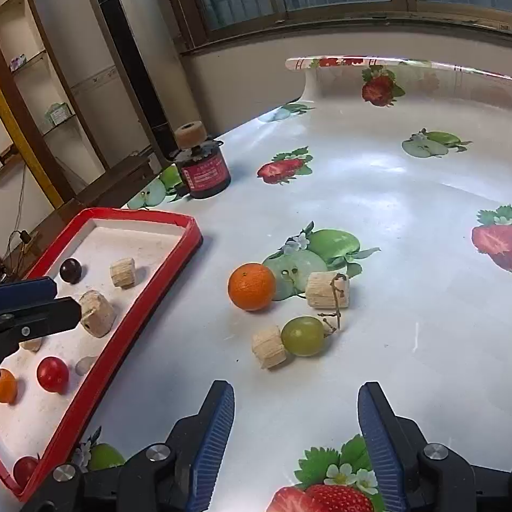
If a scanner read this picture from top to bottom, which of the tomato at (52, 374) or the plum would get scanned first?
The plum
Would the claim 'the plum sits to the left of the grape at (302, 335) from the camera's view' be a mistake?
No
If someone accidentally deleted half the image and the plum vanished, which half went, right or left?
Left
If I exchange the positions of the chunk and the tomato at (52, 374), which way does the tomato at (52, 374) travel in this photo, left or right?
Right
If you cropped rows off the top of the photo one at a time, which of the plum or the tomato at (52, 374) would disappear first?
The plum
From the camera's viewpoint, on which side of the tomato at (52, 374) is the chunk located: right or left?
Right
